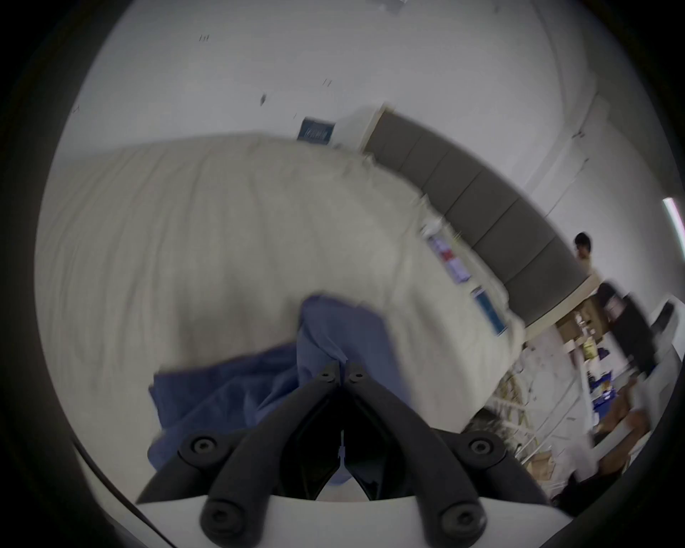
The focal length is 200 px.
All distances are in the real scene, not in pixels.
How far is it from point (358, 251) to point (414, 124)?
0.748 metres

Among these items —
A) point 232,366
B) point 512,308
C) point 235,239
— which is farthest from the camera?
point 512,308

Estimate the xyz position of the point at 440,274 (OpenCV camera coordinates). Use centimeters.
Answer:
(22.2, 0.0, 43.1)

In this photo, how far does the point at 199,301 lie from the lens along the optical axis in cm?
21.0

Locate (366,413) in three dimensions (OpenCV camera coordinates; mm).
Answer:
(9, 55, 67)

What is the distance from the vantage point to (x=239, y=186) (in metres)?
0.366

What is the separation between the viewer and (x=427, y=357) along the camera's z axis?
288mm

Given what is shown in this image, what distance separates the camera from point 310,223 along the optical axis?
0.371 m

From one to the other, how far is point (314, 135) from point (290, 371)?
3.587 feet

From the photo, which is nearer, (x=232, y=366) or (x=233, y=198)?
(x=232, y=366)

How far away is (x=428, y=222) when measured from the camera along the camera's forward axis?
0.543 m

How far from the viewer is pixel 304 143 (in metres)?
0.650

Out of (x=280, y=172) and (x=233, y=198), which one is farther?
(x=280, y=172)

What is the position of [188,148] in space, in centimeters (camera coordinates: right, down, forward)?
(-46.3, -37.9, 40.9)

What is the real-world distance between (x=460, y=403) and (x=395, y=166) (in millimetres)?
909

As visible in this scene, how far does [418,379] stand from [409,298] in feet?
0.469

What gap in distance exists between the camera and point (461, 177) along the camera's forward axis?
1.913 ft

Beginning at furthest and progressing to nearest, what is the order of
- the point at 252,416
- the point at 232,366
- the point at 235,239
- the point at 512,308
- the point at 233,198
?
the point at 512,308, the point at 233,198, the point at 235,239, the point at 232,366, the point at 252,416

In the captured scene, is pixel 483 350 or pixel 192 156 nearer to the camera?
pixel 483 350

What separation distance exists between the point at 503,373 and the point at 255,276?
54.0 centimetres

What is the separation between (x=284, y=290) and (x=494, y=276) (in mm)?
615

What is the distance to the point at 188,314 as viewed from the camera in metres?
0.195

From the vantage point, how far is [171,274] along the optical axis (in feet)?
0.687
